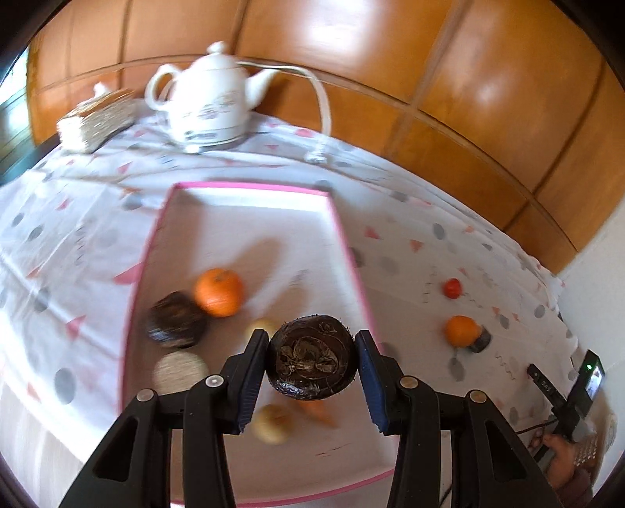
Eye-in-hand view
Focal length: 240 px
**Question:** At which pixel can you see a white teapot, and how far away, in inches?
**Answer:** column 211, row 106, 11 inches

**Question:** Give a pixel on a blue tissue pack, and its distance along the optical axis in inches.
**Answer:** I can't spot any blue tissue pack.

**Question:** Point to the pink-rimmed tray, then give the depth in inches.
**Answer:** column 250, row 188, 10 inches

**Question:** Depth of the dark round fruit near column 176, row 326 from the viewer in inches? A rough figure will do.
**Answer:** 6 inches

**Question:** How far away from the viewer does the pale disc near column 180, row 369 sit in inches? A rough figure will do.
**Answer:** 5 inches

